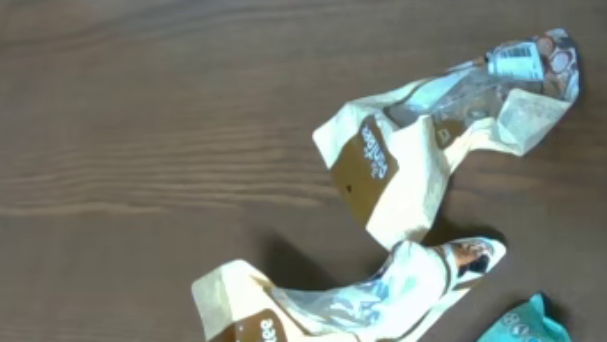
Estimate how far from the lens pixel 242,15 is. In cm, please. Close to 60 cm.
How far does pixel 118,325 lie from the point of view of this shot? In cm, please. About 54 cm from the camera.
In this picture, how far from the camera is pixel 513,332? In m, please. Roughly 0.35 m.
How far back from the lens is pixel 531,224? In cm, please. The depth is 41 cm.
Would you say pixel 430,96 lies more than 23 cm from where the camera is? Yes.
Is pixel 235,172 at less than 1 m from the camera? Yes.
